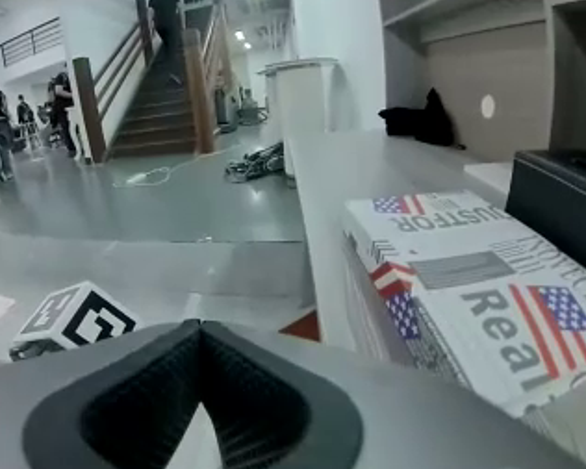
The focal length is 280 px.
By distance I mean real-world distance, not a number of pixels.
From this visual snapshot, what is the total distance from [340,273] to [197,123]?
9.089 ft

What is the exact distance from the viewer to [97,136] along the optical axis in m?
2.58

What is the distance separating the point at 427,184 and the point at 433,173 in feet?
0.23

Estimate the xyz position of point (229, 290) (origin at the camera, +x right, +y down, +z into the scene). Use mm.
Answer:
(-288, 265, 1295)

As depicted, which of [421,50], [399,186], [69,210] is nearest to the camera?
[399,186]

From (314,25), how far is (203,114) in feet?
4.94

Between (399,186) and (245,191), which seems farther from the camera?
(245,191)

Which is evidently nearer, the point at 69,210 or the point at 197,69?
the point at 69,210

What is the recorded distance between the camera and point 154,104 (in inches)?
125.65

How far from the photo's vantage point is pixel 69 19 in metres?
1.86

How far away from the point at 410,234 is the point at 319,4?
8.624 feet

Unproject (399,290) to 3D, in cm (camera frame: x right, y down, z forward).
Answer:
(8.2, 4.3, 22.2)

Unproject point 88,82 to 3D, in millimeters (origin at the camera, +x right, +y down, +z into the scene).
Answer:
(-2219, -1686, 2256)

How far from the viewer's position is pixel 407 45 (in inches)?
30.13

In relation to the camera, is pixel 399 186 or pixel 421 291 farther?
pixel 399 186

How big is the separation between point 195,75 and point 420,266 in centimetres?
281.3

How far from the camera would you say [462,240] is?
0.869 feet

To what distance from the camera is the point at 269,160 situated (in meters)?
2.02

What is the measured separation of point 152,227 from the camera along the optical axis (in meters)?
1.30

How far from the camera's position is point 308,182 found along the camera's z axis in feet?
1.74

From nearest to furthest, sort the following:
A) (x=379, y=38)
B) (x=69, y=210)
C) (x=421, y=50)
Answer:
(x=421, y=50)
(x=379, y=38)
(x=69, y=210)

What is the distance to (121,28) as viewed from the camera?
2902 millimetres

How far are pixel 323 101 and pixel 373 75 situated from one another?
516 mm
